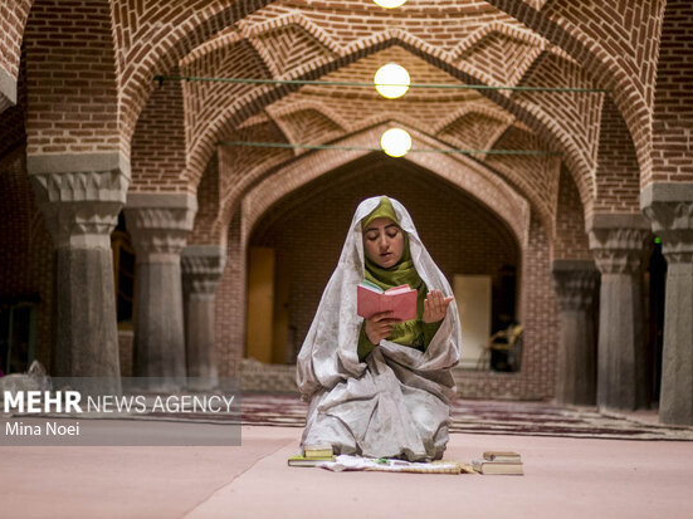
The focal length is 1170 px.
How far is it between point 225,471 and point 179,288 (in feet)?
35.1

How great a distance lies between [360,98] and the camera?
62.0ft

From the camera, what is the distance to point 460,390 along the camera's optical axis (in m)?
20.6

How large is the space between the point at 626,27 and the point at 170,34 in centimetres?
448

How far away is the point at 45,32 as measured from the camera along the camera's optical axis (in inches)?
439

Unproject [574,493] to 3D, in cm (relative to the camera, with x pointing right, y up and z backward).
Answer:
(91, -93, -465)

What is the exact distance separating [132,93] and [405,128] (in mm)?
8041

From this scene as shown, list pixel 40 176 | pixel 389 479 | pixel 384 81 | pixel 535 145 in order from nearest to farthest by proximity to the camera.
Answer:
pixel 389 479 < pixel 40 176 < pixel 384 81 < pixel 535 145

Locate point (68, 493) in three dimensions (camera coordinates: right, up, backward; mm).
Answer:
(-1003, -844, -4220)

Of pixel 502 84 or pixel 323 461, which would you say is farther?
pixel 502 84

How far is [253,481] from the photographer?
15.5ft

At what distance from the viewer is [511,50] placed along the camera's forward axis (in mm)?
14943

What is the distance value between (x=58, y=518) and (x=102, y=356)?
7.84 m

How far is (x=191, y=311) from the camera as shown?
19278 millimetres

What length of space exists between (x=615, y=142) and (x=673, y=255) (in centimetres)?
366

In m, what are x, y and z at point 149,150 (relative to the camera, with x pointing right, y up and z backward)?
(-2.54, 1.40, -15.00)

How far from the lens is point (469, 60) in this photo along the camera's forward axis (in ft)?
50.2

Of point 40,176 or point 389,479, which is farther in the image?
point 40,176

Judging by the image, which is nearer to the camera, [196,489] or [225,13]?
[196,489]

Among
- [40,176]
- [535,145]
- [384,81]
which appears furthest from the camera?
[535,145]

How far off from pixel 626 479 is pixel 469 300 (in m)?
19.0

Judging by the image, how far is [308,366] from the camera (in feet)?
18.5

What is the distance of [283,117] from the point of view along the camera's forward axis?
60.3 feet
